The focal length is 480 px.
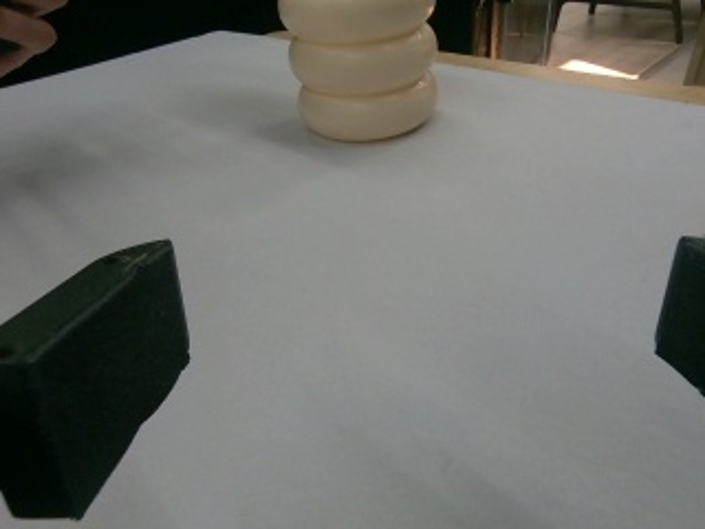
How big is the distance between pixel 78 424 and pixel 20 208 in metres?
0.308

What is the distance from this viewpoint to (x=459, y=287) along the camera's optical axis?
0.670 feet

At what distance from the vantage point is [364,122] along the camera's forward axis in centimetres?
32.1

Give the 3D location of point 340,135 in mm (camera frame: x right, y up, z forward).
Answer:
(-8, 89, 333)

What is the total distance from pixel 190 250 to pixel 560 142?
236 mm

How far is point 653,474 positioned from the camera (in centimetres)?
13.0

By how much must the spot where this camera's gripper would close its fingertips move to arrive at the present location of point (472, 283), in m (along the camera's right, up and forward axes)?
(0.035, -0.002, 0.094)

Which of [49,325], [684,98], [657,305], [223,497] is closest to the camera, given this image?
[49,325]

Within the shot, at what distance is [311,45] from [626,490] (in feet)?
0.943

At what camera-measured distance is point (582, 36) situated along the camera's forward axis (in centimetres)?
306.4

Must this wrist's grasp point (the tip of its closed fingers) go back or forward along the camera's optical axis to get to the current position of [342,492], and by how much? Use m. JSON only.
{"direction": "forward", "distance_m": 0.029}

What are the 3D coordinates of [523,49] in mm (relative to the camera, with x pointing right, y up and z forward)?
(776, 977, 2115)

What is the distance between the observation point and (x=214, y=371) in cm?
18.5

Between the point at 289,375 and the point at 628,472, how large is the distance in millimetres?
114

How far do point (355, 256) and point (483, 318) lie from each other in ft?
0.235

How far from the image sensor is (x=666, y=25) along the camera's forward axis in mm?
3070

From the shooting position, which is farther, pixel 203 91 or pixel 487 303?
pixel 203 91

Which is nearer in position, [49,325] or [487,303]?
[49,325]

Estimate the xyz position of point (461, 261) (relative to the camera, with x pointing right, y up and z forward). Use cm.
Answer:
(5.1, 0.2, 21.9)

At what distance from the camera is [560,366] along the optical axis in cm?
16.4

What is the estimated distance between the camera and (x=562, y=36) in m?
3.109

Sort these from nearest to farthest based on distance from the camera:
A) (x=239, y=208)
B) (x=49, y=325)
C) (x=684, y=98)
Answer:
(x=49, y=325) → (x=239, y=208) → (x=684, y=98)

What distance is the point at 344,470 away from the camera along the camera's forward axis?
14.6 cm

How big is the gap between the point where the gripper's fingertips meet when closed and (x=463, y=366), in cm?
7.0

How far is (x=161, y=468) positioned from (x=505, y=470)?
107 mm

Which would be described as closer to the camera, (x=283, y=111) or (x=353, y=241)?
(x=353, y=241)

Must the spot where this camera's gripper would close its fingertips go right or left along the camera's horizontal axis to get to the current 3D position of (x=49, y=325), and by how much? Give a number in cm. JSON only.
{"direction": "left", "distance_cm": 5.6}
